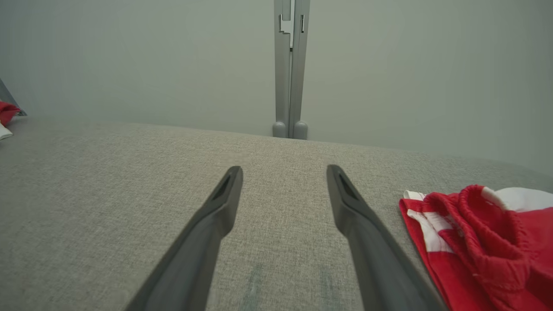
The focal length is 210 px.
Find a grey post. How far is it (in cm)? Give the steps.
Pixel: (290, 65)
Endpoints: (275, 69), (304, 69)
Apparent size = 304 - 275 = 29 px
Real size ≈ 7.0 cm
Distance from the camera = focal length * real size / apparent size = 210 * 7.0 / 29 = 50.7 cm
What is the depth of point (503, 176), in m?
0.25
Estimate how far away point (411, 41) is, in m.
0.42
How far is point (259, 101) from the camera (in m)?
0.56
